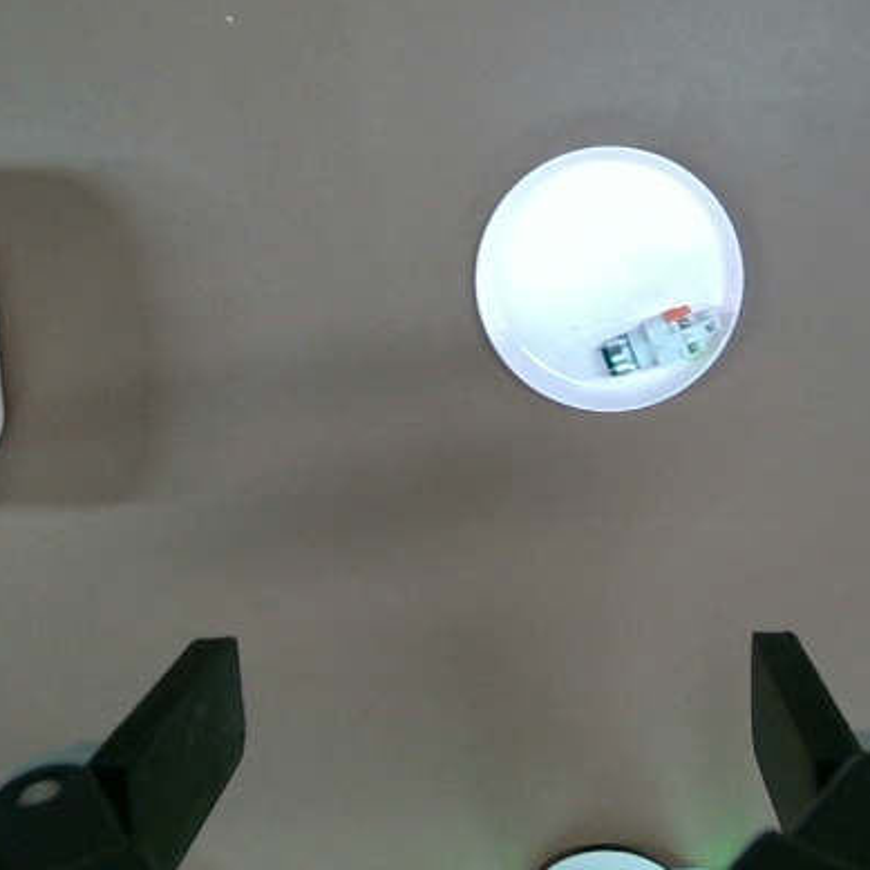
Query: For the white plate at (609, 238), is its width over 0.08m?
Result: yep
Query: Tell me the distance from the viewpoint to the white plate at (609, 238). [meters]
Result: 0.610m
